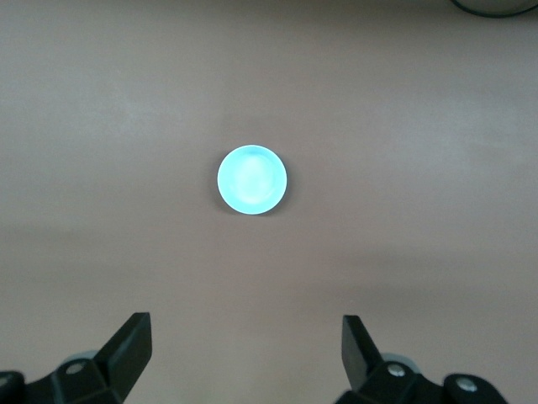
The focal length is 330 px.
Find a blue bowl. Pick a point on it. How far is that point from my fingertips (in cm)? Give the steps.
Where the fingertips would meet: pixel (249, 321), depth: about 16.4 cm
Blue bowl: pixel (252, 181), depth: about 59.3 cm
Ahead = object depth - fingertip depth = 59.3 - 16.4 = 42.9 cm
Right of the fingertips: about -2.3 cm
Down from the fingertips: about -10.0 cm
Total distance = sqrt(ahead^2 + right^2 + down^2) = sqrt(42.9^2 + (-2.3)^2 + (-10.0)^2) = 44.1 cm
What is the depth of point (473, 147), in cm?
61.0
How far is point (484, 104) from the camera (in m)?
0.602
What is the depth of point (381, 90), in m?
0.595
